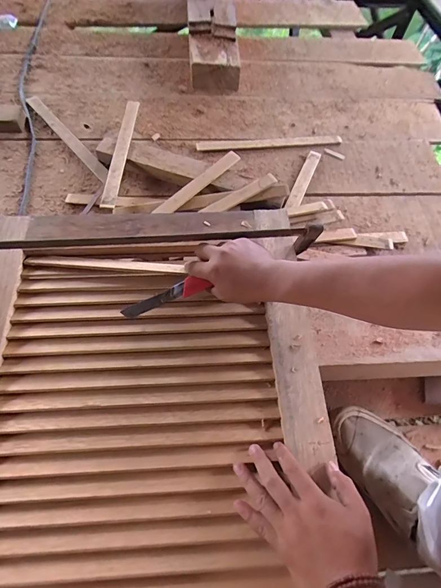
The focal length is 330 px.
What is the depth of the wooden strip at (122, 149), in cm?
79.3
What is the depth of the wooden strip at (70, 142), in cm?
85.1
